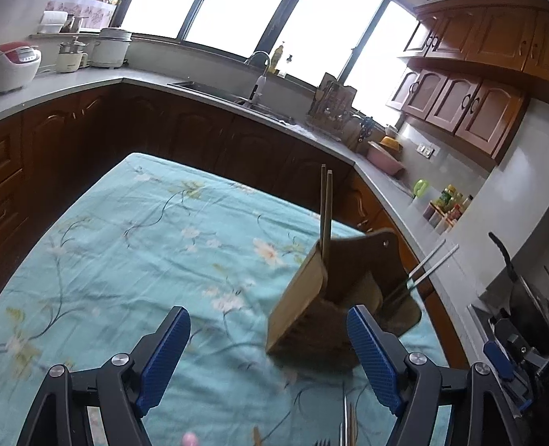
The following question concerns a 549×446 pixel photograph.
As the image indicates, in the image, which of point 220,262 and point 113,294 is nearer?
point 113,294

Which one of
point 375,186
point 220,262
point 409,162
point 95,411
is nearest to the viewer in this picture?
point 95,411

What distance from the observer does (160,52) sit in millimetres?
1487

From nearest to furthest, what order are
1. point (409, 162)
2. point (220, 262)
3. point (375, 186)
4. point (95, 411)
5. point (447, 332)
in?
point (95, 411), point (220, 262), point (447, 332), point (375, 186), point (409, 162)

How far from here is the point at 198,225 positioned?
15.42 inches

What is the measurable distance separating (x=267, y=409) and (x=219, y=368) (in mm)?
66

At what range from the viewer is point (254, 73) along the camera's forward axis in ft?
5.29

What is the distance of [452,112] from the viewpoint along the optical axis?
1134mm

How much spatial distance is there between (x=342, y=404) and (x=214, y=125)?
1.34m

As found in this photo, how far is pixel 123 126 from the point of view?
1227mm

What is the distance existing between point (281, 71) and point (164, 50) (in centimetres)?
91.9

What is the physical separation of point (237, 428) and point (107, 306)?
0.576 ft

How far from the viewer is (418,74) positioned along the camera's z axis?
148.5 centimetres

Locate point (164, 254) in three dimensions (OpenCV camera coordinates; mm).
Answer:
(-145, 40, 313)

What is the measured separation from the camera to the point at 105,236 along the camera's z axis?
28.1 centimetres

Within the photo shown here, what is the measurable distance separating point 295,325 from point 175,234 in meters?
0.22

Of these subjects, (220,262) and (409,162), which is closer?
(220,262)

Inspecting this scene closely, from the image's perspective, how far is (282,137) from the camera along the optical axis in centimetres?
132.8

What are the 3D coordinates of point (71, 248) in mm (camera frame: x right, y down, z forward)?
(-245, 25, 235)

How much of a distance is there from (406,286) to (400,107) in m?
1.87

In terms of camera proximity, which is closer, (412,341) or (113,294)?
(113,294)

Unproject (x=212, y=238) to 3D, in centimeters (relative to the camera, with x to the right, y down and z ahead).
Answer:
(-9.4, 2.3, 38.1)

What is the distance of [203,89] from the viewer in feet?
5.17
